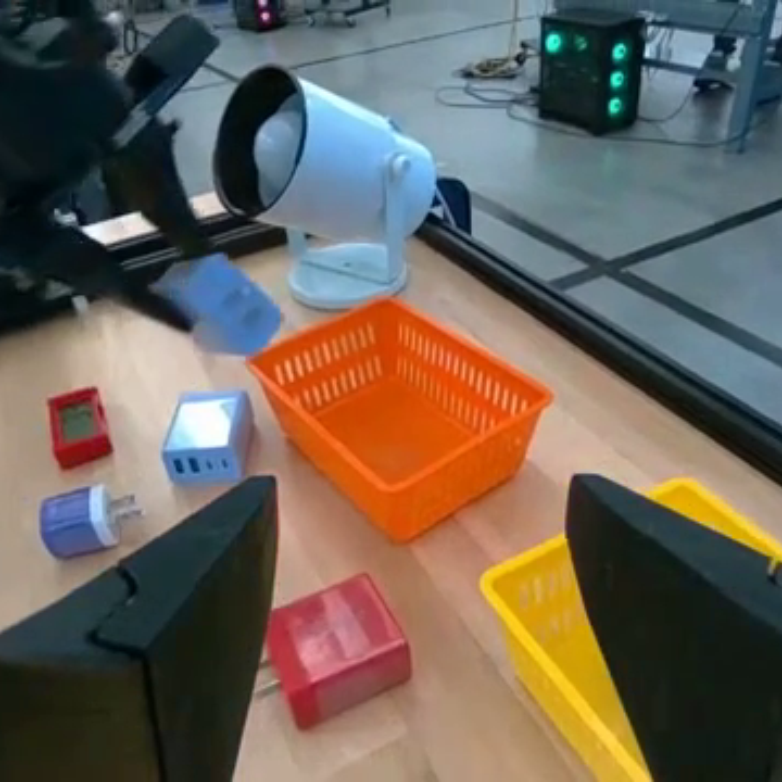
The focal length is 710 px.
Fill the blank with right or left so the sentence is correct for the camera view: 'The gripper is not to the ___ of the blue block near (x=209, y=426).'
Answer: Left.
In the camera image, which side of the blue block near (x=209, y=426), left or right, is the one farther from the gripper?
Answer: Left.
